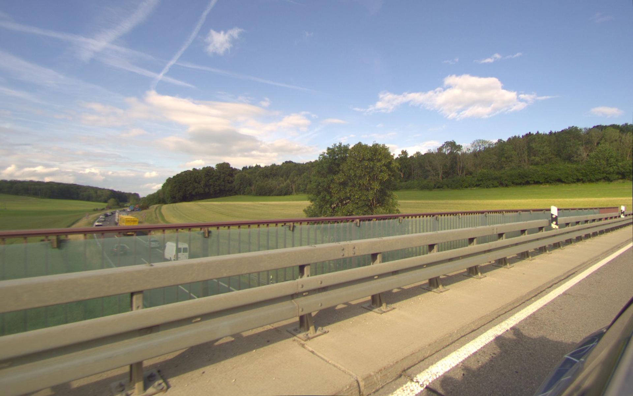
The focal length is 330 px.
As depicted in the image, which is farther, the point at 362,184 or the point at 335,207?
the point at 335,207

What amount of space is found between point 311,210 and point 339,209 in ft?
12.6

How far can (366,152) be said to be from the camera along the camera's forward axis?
32181 mm

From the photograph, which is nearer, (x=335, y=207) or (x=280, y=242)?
(x=335, y=207)

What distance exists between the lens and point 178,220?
11.0ft

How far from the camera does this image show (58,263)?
36701 mm

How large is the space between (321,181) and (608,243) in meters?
25.3

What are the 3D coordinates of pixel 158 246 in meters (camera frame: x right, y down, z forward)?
(-26.07, 8.43, 55.42)

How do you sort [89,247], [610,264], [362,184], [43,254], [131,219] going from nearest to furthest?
[610,264] → [362,184] → [43,254] → [89,247] → [131,219]

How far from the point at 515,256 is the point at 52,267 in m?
43.2

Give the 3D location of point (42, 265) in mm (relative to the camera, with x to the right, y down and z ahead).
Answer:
(-29643, 7509, 35905)

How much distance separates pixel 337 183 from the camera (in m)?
34.7

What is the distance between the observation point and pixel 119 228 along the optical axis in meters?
79.8

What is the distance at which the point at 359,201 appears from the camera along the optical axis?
3166cm

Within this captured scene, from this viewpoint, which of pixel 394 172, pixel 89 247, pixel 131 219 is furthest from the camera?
pixel 131 219

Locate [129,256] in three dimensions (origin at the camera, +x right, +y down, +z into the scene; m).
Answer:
(-25.59, 8.42, 45.80)

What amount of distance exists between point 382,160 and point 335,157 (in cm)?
562

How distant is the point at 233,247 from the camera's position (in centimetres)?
4902

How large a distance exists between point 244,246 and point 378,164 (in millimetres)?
27839

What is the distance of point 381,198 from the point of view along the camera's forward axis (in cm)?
3515

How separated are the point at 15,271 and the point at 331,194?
32.9 m

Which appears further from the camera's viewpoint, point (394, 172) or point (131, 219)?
point (131, 219)

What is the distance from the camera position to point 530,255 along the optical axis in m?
7.41
